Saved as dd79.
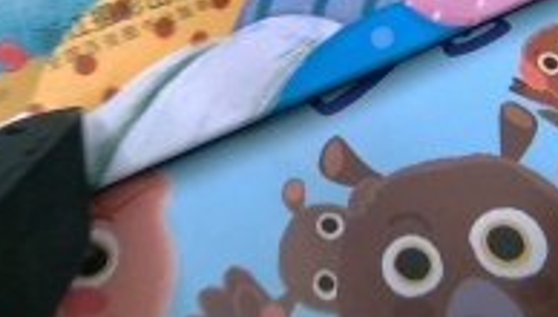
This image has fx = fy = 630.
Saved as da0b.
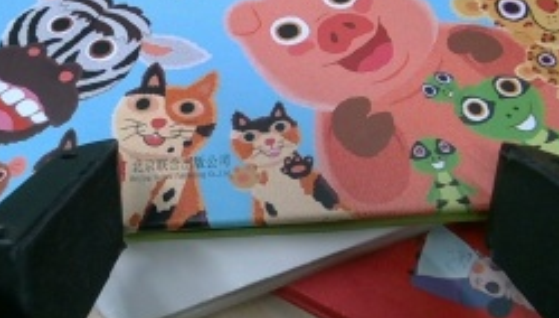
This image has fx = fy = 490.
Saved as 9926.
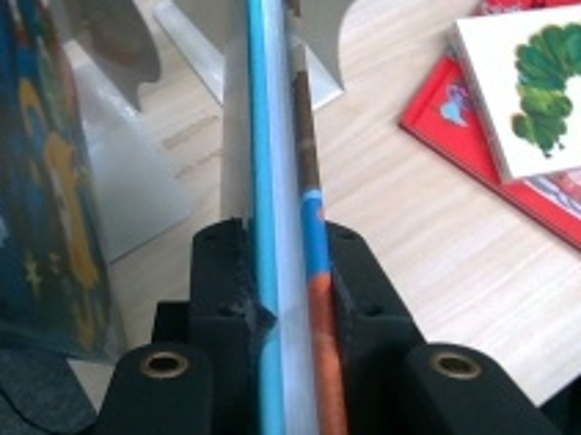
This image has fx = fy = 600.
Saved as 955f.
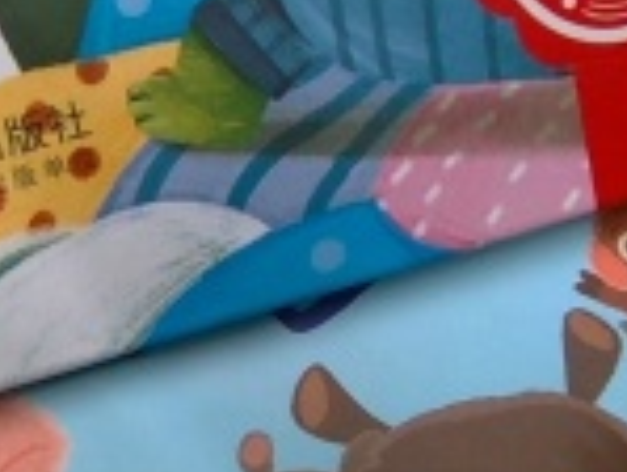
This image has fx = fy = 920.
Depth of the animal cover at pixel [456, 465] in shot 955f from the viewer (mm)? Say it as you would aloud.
one hundred one millimetres

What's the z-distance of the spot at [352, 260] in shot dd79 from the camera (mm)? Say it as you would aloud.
ninety-nine millimetres

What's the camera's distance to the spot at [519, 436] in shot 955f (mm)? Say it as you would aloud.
one hundred four millimetres

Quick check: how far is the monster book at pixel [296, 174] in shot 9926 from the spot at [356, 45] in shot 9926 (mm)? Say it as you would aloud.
four hundred four millimetres

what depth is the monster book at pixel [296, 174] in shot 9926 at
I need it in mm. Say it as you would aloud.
ninety-two millimetres

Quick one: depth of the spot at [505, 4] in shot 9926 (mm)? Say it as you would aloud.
four hundred ninety-six millimetres

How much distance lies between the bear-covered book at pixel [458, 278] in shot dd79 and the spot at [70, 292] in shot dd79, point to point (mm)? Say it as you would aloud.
fifty-nine millimetres

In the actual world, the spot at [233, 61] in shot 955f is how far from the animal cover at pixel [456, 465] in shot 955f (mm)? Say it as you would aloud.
forty-nine millimetres

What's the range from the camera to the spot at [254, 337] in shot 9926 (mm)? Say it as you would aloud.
seventy-eight millimetres

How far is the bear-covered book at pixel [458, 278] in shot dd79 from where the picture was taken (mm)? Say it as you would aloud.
ninety-eight millimetres

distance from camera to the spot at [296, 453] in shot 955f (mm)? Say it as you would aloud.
ninety-nine millimetres

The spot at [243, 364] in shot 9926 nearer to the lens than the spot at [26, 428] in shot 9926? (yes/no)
yes

